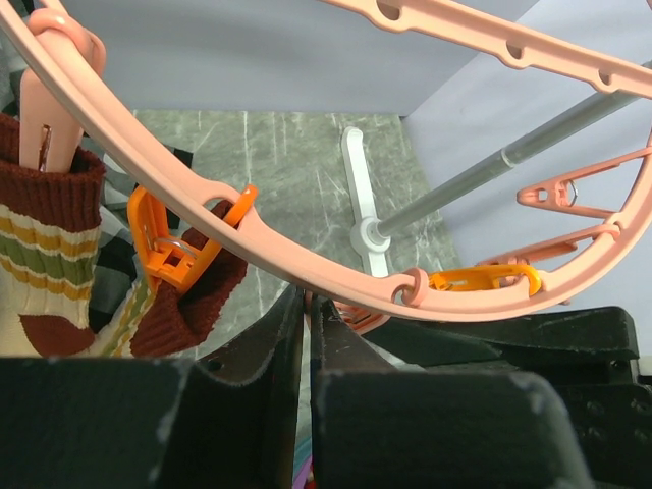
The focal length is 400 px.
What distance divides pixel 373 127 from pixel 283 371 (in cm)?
67.8

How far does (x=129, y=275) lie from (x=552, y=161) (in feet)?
1.953

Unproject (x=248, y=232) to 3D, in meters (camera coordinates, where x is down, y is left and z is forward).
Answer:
(-0.004, 0.020, 0.106)

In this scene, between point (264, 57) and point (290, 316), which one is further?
point (264, 57)

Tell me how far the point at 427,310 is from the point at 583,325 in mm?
81

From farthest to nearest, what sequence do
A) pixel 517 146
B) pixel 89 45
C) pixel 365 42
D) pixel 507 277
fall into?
pixel 365 42 → pixel 517 146 → pixel 507 277 → pixel 89 45

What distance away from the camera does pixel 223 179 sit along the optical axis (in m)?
0.517

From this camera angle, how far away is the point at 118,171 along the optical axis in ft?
1.446

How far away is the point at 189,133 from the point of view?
515 millimetres

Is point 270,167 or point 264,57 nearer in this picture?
point 264,57

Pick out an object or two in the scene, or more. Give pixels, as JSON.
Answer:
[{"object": "orange clip", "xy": [168, 246]}, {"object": "dark maroon sock", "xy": [195, 307]}]

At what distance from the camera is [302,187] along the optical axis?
581mm

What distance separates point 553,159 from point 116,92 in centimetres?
60.3

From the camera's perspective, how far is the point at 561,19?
1.824ft

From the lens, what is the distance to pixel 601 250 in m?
0.176

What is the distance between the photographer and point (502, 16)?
1.915ft

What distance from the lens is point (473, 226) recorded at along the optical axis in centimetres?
72.2

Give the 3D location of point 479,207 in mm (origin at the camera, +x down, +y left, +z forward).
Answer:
(-70, -274, 705)
